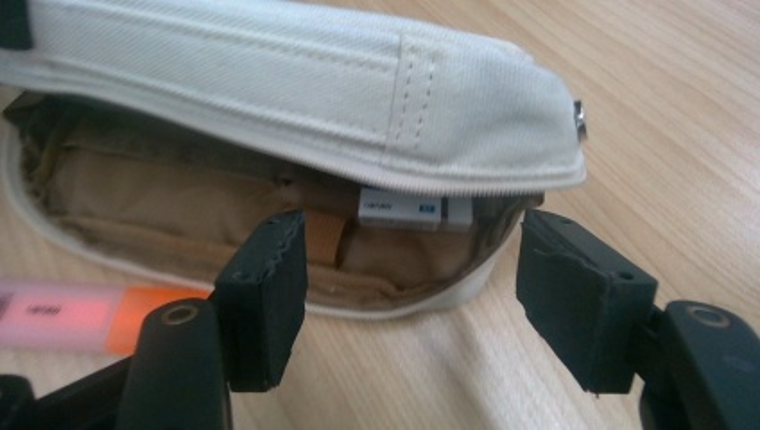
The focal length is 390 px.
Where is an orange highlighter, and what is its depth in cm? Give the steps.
Position in the image: (74, 318)
Edge pixels: (101, 349), (104, 285)
Span in pixels = √((104 − 101)² + (349 − 285)²) = 64 px
Real span ≈ 2.3 cm
Distance from the camera = focal length × real span / span in pixels = 390 × 2.3 / 64 = 14.0 cm
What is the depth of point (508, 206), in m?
0.149
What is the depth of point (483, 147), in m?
0.100
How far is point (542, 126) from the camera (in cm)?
9.9
